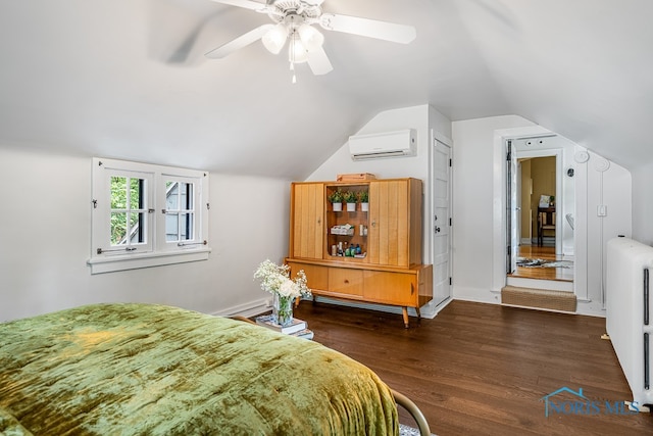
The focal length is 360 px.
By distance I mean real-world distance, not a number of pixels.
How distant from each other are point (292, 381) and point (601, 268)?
435cm

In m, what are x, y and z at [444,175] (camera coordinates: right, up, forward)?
(1.46, 0.53, 4.52)

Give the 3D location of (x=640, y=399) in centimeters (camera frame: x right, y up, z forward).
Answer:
(181, -105, 210)

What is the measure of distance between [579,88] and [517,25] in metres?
0.76

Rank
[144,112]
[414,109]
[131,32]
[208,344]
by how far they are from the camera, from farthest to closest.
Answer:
[414,109] → [144,112] → [131,32] → [208,344]

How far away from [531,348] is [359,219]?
2.11 metres

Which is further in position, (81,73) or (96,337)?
(81,73)

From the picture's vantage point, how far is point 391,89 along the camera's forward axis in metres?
3.59

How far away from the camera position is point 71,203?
2658 millimetres

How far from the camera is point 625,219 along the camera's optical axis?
3902mm

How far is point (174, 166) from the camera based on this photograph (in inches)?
132

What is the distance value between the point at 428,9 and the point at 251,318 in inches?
130

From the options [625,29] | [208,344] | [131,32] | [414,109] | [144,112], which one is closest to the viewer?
[208,344]

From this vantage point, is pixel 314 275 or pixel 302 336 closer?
pixel 302 336

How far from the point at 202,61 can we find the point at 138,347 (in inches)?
77.3

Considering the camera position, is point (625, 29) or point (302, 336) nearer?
point (625, 29)

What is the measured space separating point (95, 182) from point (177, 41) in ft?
4.22

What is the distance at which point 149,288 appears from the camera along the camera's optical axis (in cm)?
317

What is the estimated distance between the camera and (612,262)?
2.95 meters

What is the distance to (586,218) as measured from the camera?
4105 millimetres

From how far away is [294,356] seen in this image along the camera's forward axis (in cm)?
118

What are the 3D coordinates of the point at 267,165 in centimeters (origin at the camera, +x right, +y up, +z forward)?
(-66, 59, 412)

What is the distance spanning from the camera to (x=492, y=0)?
1.89 m
